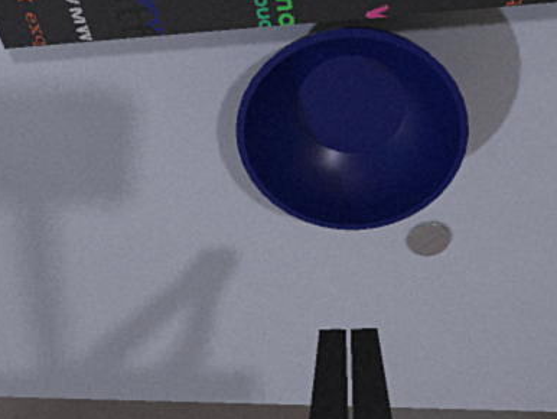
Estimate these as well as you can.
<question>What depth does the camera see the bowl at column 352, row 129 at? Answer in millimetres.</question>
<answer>About 260 mm.</answer>
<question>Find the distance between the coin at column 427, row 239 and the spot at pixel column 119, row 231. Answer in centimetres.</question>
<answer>About 15.5 cm.</answer>
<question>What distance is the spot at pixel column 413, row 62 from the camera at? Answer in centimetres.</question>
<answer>About 22.9 cm.</answer>
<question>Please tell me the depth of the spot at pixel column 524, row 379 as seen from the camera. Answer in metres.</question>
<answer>About 0.361 m.</answer>
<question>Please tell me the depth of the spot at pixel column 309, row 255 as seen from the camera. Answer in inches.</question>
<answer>About 12.3 in.</answer>
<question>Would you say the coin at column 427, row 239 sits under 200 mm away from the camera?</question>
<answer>No.</answer>
